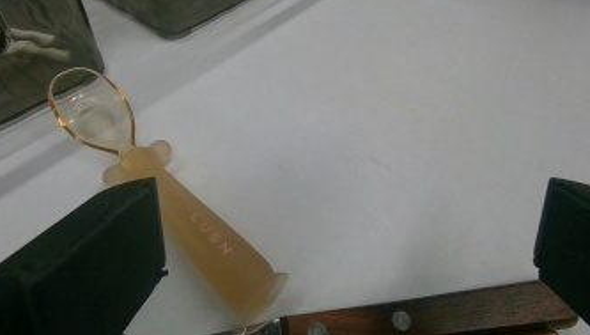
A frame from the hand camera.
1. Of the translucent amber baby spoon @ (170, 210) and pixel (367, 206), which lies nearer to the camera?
the translucent amber baby spoon @ (170, 210)
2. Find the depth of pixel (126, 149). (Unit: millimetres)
154 mm
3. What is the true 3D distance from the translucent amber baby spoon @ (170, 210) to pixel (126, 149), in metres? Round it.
0.04 m
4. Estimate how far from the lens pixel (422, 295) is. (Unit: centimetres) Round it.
13 cm
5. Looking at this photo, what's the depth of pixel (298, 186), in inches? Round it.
6 in
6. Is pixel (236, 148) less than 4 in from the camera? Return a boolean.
false
